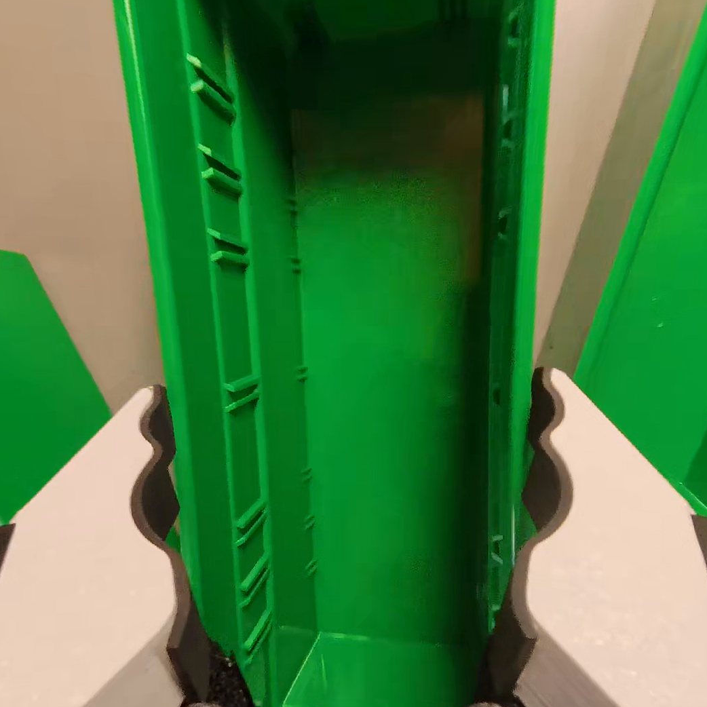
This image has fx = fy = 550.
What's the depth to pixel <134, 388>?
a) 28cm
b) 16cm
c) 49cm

a) 28cm

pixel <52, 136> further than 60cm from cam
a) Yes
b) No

b) No

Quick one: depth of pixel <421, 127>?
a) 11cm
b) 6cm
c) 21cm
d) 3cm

c) 21cm

